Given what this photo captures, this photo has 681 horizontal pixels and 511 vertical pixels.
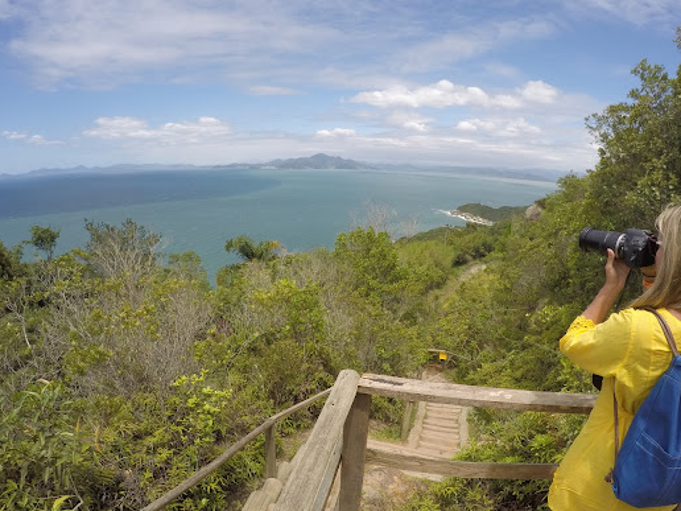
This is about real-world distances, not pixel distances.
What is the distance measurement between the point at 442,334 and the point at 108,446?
10.9 m

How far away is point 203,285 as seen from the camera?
491 inches

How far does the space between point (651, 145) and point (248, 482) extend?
7274mm

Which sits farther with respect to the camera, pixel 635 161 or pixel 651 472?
pixel 635 161

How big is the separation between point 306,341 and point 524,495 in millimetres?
5161

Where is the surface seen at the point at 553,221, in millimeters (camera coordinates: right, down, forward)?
(5783, -922, 11603)

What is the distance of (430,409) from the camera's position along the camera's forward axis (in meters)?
9.58

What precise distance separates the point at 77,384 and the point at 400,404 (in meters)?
5.59

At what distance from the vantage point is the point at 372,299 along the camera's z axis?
1235 centimetres

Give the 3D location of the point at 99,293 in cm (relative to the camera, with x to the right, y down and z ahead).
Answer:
(-480, 77, 885)

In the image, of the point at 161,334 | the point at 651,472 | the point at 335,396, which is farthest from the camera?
the point at 161,334

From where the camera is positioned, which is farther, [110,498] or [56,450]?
[110,498]

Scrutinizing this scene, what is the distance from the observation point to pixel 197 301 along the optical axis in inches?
376

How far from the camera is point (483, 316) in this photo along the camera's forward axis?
14578 mm

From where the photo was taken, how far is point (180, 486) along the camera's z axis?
235cm

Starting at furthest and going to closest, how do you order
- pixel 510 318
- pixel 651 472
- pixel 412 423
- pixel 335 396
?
1. pixel 510 318
2. pixel 412 423
3. pixel 335 396
4. pixel 651 472

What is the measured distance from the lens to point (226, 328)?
9.52 metres

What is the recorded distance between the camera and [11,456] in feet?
9.74

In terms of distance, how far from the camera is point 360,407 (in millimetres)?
1742

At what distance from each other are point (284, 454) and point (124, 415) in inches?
80.3

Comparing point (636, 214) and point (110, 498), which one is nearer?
point (110, 498)

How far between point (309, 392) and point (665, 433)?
643cm

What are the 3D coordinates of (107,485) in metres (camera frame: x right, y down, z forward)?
(-2.12, 2.10, 4.05)
